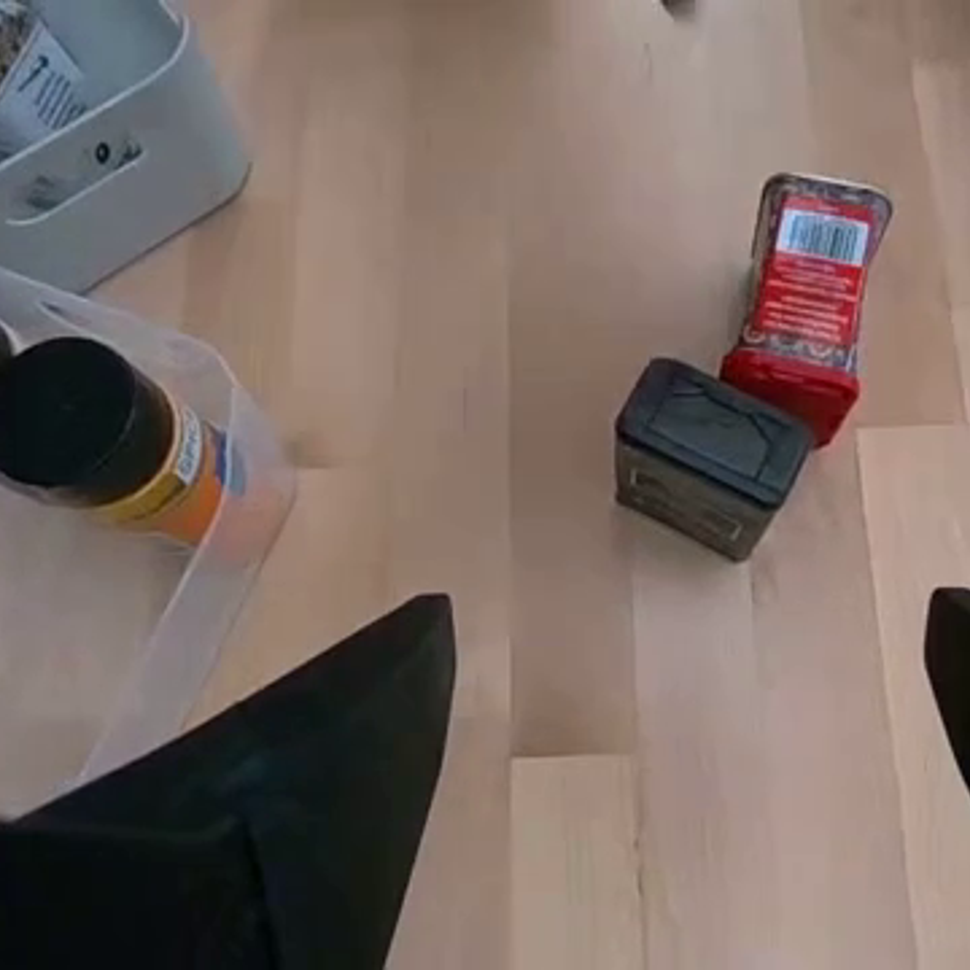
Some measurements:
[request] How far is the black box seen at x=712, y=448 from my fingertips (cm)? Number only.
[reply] 16.7
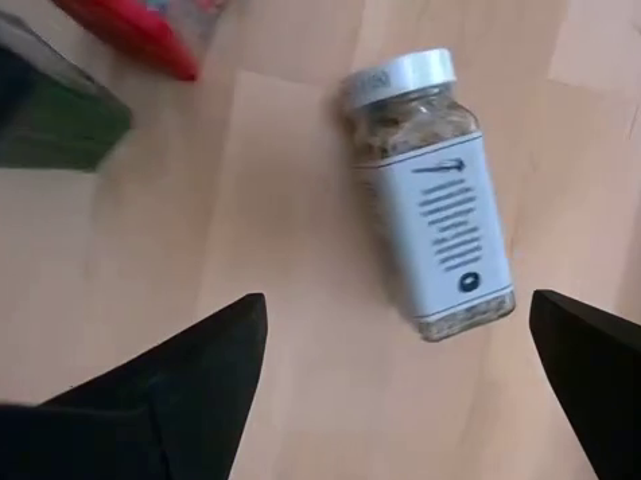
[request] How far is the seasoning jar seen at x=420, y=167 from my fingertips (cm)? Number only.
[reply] 6.8
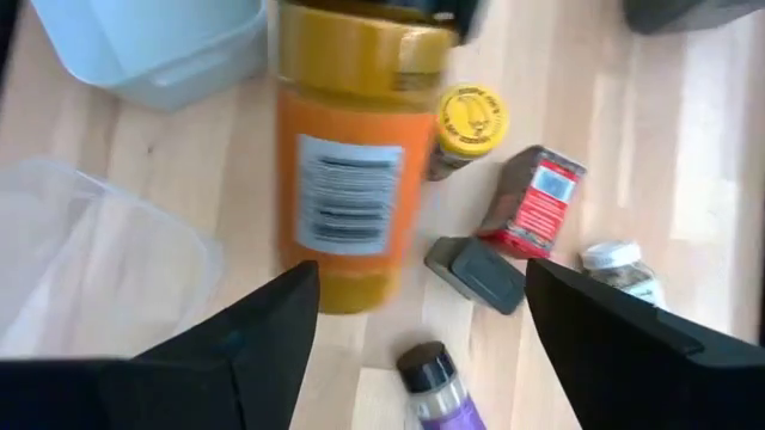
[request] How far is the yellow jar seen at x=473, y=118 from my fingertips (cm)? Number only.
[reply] 16.9
